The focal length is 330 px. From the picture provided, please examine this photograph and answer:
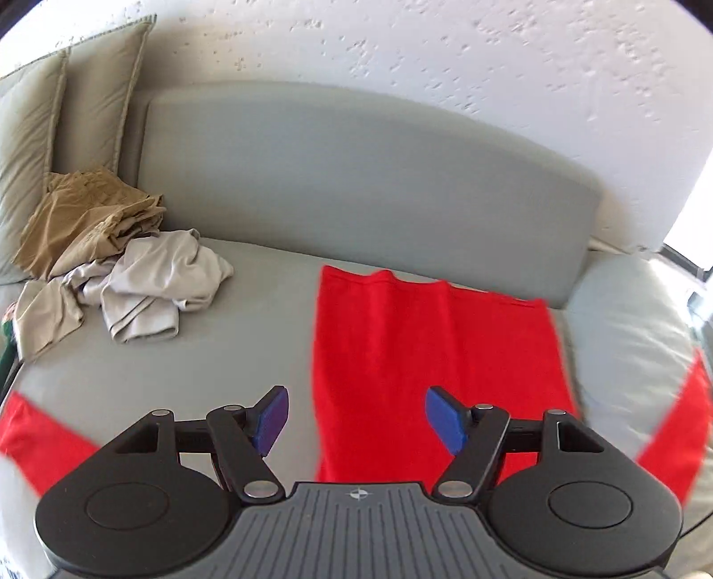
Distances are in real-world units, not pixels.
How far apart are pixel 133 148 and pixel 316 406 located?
23.81 inches

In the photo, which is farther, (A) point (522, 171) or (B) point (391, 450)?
(A) point (522, 171)

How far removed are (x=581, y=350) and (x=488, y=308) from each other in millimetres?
185

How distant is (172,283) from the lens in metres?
0.371

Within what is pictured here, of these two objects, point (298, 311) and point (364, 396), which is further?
point (298, 311)

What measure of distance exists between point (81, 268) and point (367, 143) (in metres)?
0.472

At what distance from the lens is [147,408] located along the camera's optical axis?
28.8cm

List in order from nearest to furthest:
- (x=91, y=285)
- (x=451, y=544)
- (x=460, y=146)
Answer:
(x=451, y=544) → (x=91, y=285) → (x=460, y=146)

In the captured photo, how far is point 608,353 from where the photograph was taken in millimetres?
418

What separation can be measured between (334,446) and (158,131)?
625 millimetres

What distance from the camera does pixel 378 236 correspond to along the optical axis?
0.522 metres

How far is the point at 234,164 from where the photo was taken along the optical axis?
1.624 feet

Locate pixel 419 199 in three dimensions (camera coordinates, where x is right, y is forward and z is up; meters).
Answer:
(0.093, 0.494, 0.179)

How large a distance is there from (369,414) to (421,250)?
0.292 m

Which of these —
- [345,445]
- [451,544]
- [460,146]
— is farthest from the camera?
[460,146]

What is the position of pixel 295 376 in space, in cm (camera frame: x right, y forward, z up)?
(-7.1, 35.8, -7.0)

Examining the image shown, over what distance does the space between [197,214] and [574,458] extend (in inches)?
24.41

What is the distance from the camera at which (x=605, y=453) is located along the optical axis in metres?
0.061

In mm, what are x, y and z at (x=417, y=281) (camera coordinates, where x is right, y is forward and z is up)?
(90, 510, 50)

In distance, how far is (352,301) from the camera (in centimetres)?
44.7

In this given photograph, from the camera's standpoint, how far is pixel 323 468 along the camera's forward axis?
0.287 meters

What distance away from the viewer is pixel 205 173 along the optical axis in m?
0.503

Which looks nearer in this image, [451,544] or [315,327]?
[451,544]
